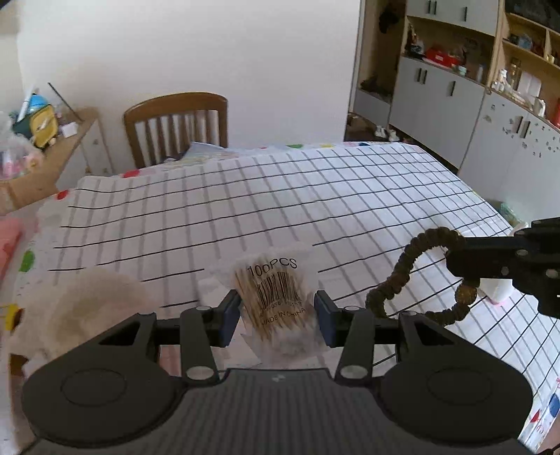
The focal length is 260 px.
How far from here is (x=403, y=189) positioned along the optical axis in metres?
0.502

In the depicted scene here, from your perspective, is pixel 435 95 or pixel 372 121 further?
pixel 372 121

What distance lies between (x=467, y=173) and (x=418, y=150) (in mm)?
1649

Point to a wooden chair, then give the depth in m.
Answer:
(179, 126), 1.020 m

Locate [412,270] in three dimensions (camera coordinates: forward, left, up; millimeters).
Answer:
(345, -197, -54)

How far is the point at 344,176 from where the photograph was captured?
0.518m

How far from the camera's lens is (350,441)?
0.037 metres

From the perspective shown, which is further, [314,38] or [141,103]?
[314,38]

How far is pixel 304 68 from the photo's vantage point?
3.611ft

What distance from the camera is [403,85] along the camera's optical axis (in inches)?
81.92

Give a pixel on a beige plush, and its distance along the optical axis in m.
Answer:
(88, 307), 0.178 m

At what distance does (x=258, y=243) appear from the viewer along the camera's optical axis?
376 mm

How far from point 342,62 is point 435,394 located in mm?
1470

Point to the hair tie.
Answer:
[412, 277]

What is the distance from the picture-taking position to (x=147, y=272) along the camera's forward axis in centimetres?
32.8

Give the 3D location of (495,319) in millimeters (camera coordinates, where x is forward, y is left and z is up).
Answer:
(275, -326, -129)

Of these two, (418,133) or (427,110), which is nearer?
(427,110)

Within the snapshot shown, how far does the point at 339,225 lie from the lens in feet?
1.345

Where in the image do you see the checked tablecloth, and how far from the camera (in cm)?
[280, 196], 46.0 cm

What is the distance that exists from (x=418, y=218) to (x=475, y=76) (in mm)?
2102

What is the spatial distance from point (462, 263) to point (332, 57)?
1.345m
